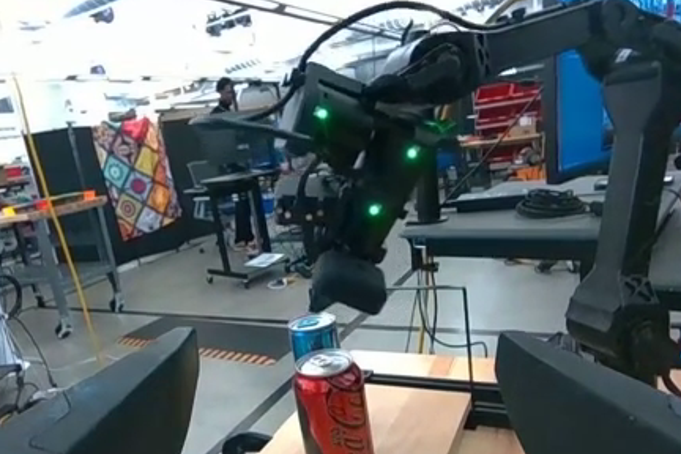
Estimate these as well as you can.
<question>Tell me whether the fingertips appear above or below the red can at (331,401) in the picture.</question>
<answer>above</answer>
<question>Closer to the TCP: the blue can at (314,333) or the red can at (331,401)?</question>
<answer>the red can</answer>
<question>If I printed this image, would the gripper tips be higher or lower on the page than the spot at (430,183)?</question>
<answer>lower</answer>
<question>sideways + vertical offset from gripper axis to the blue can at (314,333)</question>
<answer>0.001 m to the right; 0.198 m down</answer>
